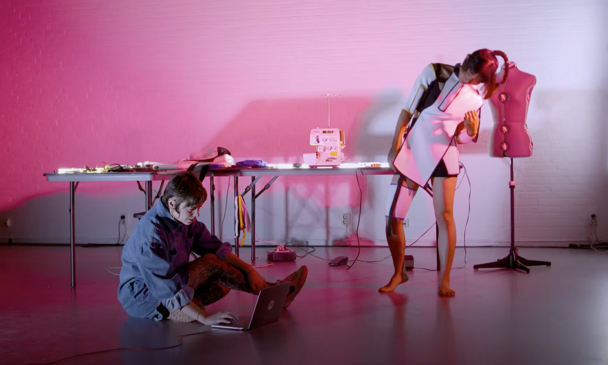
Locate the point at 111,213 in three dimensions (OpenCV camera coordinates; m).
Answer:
(-1.99, 0.32, 5.77)

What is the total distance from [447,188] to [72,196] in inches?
92.8

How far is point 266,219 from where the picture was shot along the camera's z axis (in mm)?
5602

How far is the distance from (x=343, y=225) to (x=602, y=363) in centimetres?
348

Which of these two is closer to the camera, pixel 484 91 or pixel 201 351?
pixel 201 351

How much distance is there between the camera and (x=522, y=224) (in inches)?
210

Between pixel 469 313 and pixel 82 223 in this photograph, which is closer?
pixel 469 313

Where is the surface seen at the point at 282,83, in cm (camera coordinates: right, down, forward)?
(-21, -98, 551)

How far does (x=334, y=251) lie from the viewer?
5.18m

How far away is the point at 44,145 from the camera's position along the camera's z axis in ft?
19.1

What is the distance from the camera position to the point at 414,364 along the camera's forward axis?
6.86 feet

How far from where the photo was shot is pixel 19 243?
19.2ft

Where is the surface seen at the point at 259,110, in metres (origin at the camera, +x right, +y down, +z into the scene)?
(-0.44, -0.71, 5.54)

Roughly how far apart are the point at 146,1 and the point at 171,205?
3.85 meters

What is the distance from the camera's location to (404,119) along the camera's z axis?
10.8ft

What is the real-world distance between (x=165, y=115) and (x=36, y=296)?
269 cm

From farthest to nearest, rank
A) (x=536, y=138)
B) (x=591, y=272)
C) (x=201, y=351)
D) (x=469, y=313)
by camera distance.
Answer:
(x=536, y=138) → (x=591, y=272) → (x=469, y=313) → (x=201, y=351)

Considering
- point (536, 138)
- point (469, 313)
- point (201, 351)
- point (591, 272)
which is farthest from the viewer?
point (536, 138)

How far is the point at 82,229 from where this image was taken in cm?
581

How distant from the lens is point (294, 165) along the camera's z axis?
13.3 ft

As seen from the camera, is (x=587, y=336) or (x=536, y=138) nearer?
(x=587, y=336)

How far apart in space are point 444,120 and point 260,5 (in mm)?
2981

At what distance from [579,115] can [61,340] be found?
476cm
